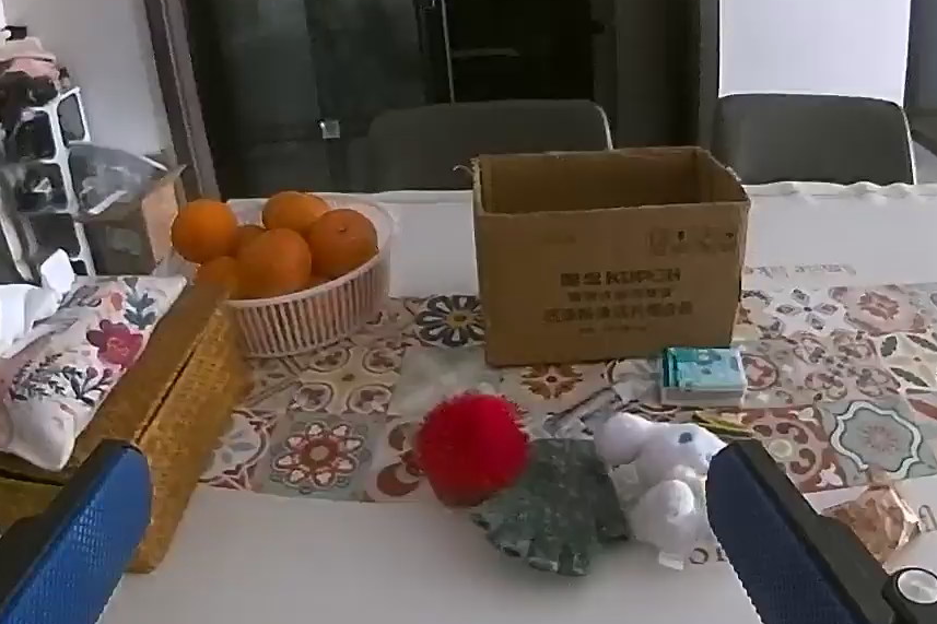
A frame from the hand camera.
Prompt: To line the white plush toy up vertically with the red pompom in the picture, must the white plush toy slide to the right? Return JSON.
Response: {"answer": "no"}

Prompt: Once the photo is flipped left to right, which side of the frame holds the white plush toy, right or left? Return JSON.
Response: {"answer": "left"}

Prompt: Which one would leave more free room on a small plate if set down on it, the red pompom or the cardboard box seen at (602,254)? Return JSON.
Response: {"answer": "the red pompom"}

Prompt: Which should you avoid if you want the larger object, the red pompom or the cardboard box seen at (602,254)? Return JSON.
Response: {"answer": "the red pompom"}

